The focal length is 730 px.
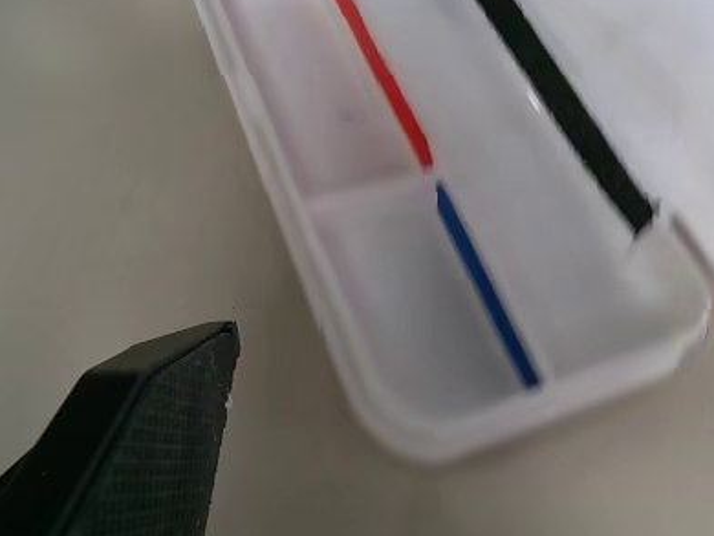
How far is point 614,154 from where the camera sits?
198mm

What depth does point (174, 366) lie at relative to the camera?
81 millimetres

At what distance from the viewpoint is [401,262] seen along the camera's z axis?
0.612 feet

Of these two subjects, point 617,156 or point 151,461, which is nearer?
point 151,461

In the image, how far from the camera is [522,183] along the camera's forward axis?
20.1cm

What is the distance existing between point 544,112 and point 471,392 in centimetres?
9.6

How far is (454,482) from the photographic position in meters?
0.152

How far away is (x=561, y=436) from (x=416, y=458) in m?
0.033

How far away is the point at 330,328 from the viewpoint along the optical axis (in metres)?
0.174

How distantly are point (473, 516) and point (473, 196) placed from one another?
87mm

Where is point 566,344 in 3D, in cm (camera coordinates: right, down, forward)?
(5.1, 1.9, 17.1)

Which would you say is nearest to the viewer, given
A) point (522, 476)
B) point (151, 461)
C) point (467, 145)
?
point (151, 461)

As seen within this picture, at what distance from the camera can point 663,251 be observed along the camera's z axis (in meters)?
0.186

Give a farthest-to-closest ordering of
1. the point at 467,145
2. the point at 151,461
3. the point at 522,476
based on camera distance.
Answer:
the point at 467,145
the point at 522,476
the point at 151,461

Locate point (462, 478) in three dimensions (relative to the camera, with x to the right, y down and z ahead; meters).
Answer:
(0.023, 0.045, 0.153)

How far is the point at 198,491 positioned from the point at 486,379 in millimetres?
95

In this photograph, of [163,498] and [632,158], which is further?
[632,158]

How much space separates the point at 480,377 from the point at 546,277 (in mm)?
34

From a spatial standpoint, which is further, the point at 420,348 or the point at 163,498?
the point at 420,348

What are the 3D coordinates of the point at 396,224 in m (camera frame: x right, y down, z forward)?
(0.011, -0.012, 0.193)

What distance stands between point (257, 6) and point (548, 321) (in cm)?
13.8

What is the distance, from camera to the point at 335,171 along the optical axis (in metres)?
0.203

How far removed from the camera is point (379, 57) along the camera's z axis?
226 mm
